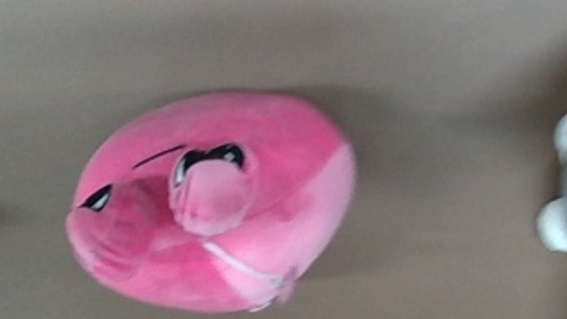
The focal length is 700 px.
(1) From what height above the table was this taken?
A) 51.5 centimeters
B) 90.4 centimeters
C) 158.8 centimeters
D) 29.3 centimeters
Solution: A
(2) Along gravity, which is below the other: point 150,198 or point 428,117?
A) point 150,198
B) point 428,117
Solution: B
